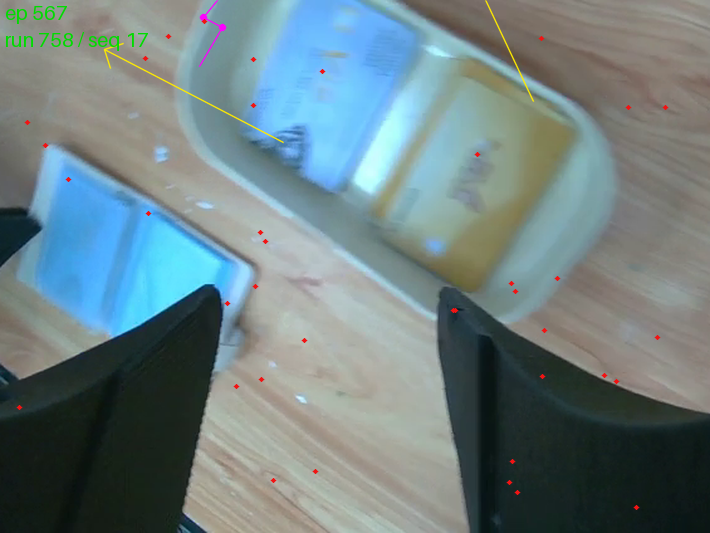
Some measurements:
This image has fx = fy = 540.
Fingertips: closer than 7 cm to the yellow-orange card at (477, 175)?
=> Nope.
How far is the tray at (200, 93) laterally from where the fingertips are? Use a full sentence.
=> The lateral move that lines the hand up with the tray at (200, 93) is 6.8 cm left.
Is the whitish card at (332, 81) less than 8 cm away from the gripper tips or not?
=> Nope.
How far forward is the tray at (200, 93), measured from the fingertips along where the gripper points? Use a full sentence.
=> To be level with the tray at (200, 93), the gripper must still advance 13.8 cm.
